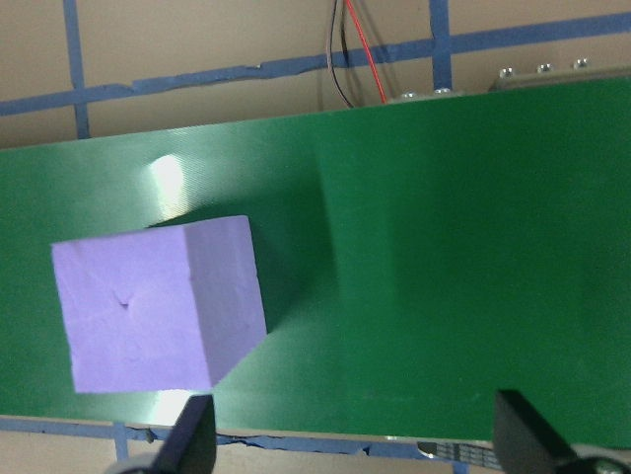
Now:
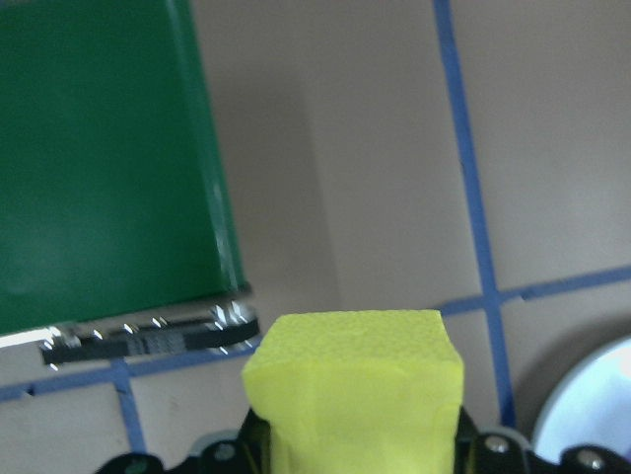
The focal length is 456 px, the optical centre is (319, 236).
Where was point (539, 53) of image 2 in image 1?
out of view
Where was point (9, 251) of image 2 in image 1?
[456, 352]
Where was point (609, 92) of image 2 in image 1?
out of view
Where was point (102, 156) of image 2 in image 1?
[580, 272]
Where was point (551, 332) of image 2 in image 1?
out of view
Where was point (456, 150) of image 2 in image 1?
out of view
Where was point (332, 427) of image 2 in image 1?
out of view
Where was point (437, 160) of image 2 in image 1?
out of view
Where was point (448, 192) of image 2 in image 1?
out of view
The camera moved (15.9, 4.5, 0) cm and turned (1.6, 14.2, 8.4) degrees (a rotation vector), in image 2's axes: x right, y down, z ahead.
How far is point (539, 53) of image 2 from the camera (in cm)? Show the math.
Match in image 1: out of view, so can't triangulate
Estimated depth ≈ 27.9 cm
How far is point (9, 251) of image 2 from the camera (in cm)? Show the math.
Match in image 1: (456, 352)
Lens distortion: small
With the camera's turn undone = (456, 352) rotated by (-1.6, -14.2, -8.4) degrees = (356, 348)
Disparity in x = 356 − 9 = 347 px
Pixels from centre = 356 − 319 = 37 px
Depth = (focal length × move right − pixels from centre × move ahead) ÷ disparity = (456 × 15.9 − 37 × 0) ÷ 347 = (7250.4 − 0) ÷ 347 = 7250.4 ÷ 347 = 20.9 cm
